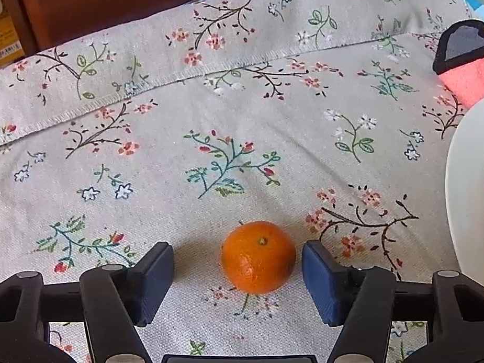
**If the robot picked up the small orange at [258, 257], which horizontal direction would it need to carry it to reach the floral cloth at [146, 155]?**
left

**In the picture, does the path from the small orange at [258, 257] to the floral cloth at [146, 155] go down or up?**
up

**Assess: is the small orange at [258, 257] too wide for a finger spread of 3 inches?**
no

